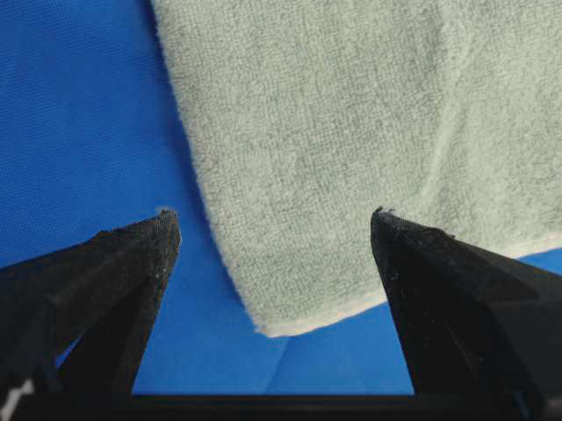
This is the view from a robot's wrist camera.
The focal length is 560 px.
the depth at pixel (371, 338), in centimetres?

Its depth is about 26.7cm.

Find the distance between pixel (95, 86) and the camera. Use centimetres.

Around 22.9cm.

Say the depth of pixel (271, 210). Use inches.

Pixel (271, 210) sits about 9.2in away.

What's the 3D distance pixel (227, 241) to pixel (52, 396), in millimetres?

I get 145mm.

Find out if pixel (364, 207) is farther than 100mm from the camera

Yes

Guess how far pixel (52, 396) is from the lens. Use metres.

Roughly 0.093m from the viewpoint.

